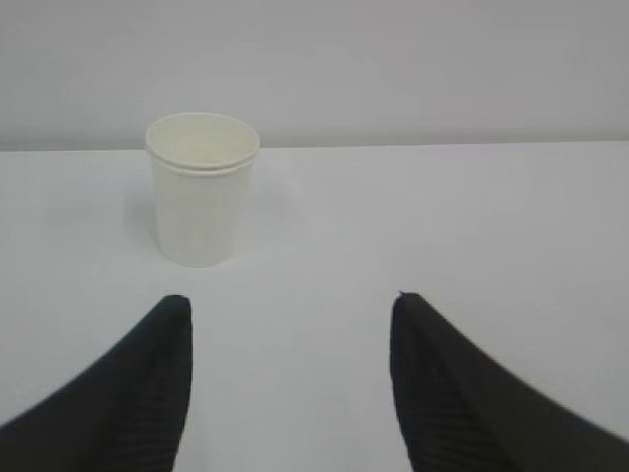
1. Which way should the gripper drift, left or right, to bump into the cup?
left
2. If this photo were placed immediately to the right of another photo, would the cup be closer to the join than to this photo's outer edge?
yes
